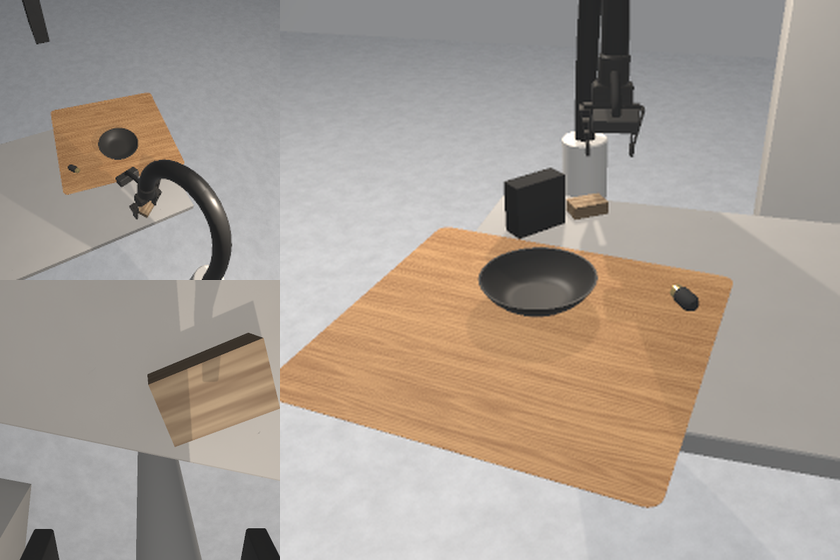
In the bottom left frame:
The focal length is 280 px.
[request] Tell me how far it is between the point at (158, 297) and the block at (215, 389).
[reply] 2.2 inches
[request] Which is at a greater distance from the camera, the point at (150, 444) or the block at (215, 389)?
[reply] the point at (150, 444)
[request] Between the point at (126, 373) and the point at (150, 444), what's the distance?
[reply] 1.9 inches
